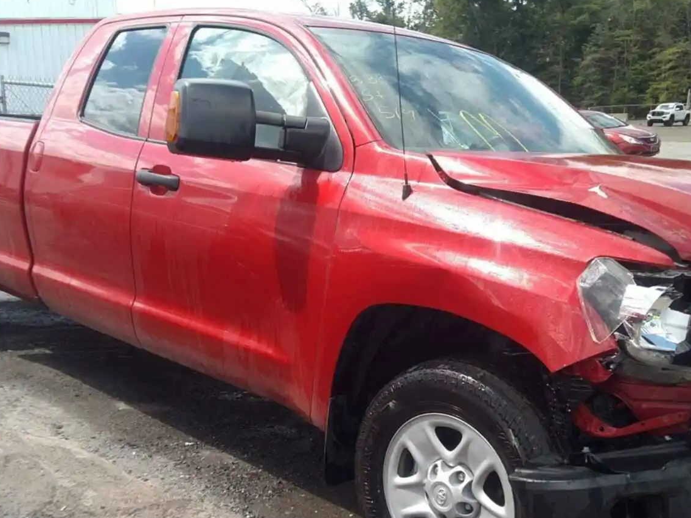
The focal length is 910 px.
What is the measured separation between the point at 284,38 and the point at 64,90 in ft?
4.98

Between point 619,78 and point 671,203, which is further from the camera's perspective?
point 619,78

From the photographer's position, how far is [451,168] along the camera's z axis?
297 centimetres

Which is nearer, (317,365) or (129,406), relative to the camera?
(317,365)

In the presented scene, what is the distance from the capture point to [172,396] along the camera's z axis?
16.2 feet

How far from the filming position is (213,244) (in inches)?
141

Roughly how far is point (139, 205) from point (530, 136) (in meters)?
1.67

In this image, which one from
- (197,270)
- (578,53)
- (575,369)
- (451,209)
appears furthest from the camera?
(578,53)

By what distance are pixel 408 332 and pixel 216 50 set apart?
1.63m

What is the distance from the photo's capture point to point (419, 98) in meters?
3.55

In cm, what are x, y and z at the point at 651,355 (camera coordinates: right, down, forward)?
(79, 25, 230)

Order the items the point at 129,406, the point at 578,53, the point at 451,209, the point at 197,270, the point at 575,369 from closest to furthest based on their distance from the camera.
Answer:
the point at 575,369 < the point at 451,209 < the point at 197,270 < the point at 129,406 < the point at 578,53

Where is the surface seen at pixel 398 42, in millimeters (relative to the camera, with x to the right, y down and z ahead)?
(231, -930, 3973)

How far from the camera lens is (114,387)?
5055 millimetres

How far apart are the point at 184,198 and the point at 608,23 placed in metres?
72.2

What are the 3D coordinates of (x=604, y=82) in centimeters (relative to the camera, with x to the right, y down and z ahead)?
(2023, -1372, 7117)

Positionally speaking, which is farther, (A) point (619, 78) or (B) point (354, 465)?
(A) point (619, 78)

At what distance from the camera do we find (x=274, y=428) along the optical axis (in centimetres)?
448

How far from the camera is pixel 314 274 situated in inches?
126

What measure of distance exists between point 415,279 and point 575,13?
60.1 meters

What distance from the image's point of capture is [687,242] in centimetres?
242

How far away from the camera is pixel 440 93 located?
3.66 metres

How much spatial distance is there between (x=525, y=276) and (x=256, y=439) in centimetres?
219
